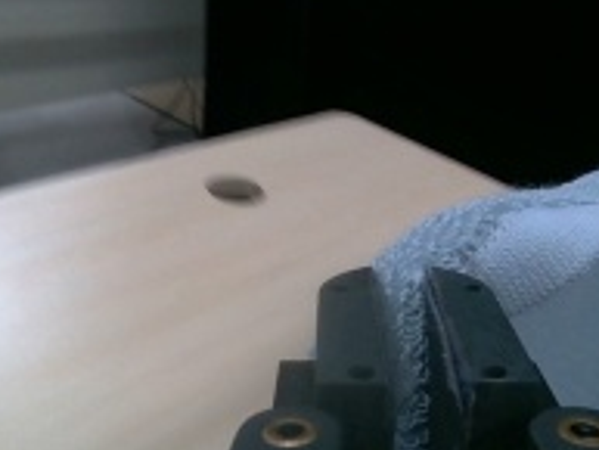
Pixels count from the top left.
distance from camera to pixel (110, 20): 180 centimeters
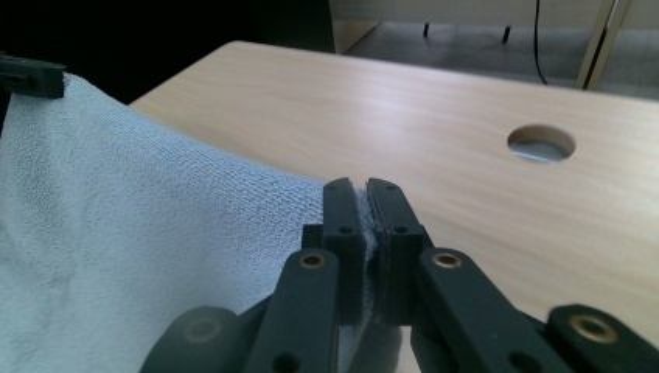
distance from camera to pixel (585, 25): 113 centimeters
